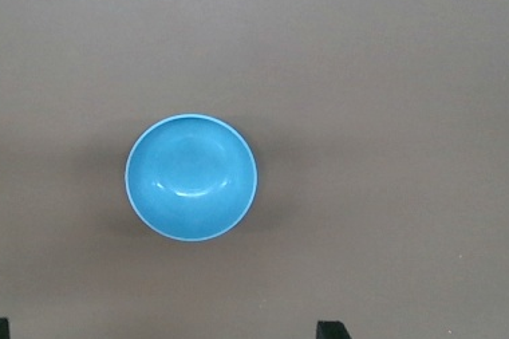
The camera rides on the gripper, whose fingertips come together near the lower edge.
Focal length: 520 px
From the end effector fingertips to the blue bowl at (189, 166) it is 0.412 m.
